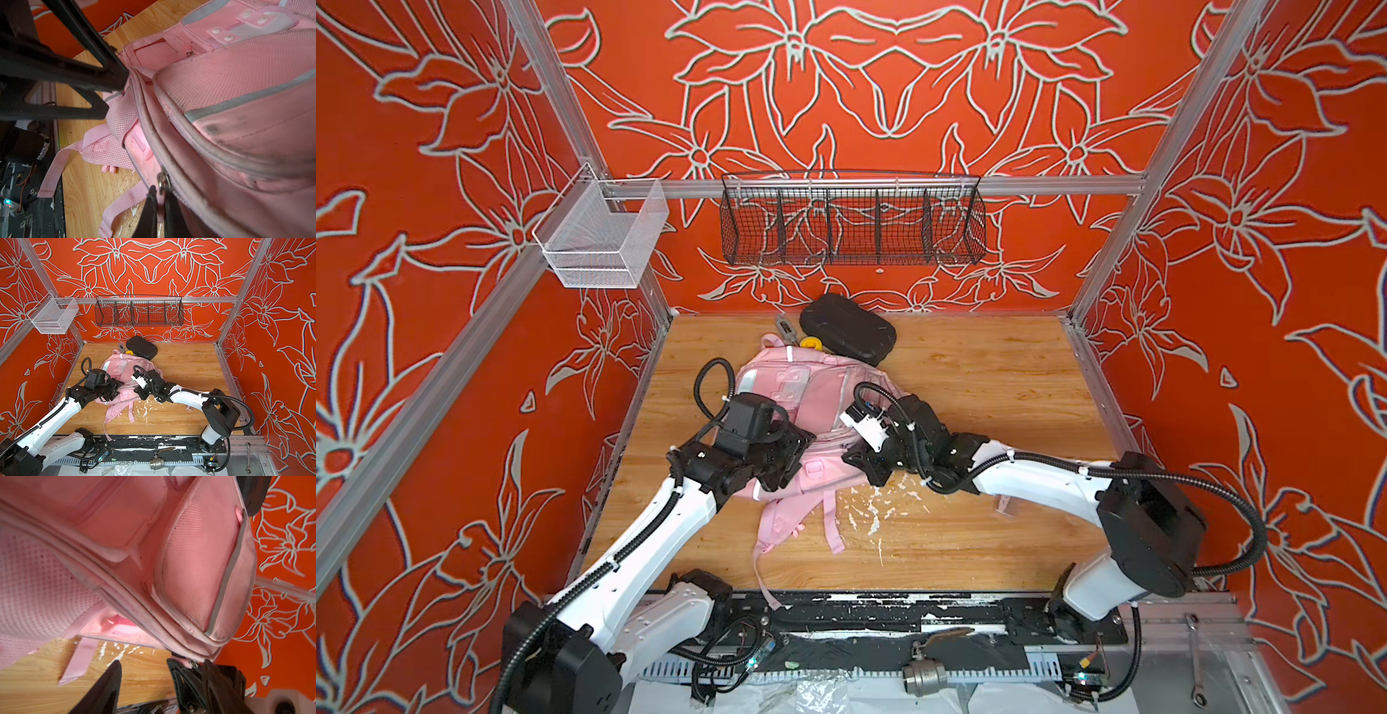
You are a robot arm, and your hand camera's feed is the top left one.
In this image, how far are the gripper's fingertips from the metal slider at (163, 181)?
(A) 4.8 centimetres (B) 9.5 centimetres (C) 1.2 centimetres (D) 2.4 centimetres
C
